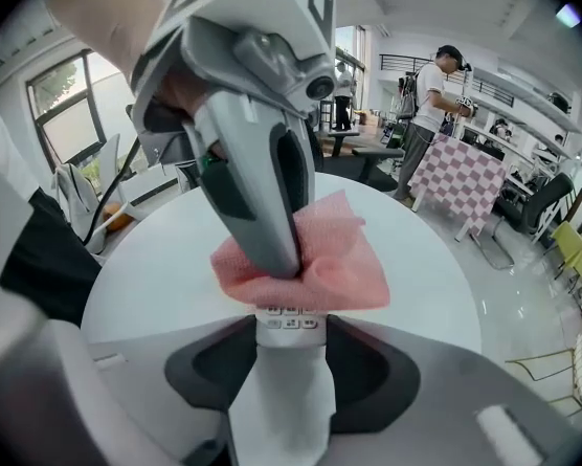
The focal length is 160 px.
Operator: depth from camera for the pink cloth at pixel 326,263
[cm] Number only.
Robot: 10.0
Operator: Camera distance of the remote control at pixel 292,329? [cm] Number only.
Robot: 7.1
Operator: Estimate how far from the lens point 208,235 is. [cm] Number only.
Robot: 21.5
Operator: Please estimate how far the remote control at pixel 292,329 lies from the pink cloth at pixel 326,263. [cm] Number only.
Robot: 4.6
